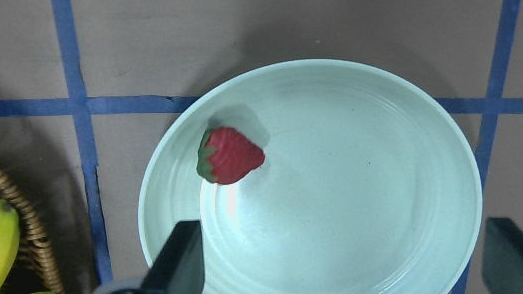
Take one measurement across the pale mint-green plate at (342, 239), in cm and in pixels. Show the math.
Physical size: about 19.3 cm
Edges: (139, 207), (480, 207)
Apparent size = 480 - 139 = 341 px
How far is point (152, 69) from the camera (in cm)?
25.6
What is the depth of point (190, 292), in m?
0.13
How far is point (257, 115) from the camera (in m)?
0.26
